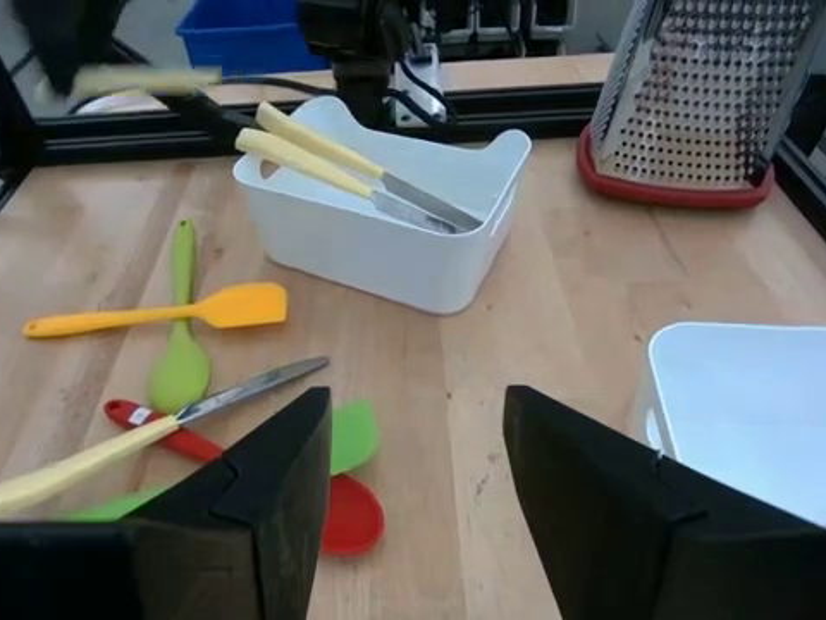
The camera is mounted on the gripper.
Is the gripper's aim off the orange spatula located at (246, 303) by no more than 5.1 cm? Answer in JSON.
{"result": false}
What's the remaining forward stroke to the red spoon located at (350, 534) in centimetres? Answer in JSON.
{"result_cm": 13.8}
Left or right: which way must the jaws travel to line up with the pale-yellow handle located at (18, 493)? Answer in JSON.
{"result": "left"}
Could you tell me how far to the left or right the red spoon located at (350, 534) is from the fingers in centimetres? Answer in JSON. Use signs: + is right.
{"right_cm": -1.7}
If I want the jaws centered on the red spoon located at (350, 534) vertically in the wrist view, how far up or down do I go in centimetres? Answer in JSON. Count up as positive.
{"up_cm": -15.6}
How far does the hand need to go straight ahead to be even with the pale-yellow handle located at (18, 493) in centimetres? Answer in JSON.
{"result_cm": 15.0}
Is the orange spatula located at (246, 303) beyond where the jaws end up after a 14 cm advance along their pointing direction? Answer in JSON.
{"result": true}
